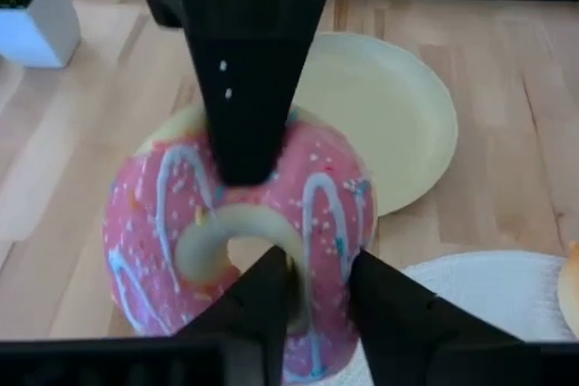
whats the distance gripper tips -> the pink-frosted donut seen at (243, 232)
Use meters. Just the number.
0.026
